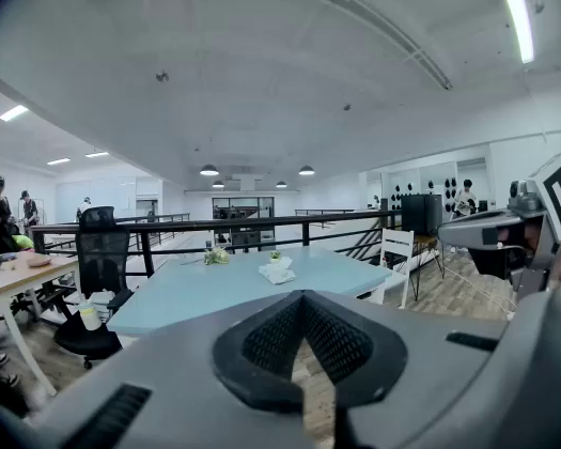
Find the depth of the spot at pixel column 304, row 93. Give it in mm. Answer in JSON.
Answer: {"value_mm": 2677}
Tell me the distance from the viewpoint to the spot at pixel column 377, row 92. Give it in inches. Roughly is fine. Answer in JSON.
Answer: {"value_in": 91}
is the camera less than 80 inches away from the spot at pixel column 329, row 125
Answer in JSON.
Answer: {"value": false}
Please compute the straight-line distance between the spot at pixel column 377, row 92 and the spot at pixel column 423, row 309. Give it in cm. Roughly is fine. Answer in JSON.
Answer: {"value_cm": 386}
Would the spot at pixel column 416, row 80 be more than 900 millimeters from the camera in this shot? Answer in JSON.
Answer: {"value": true}
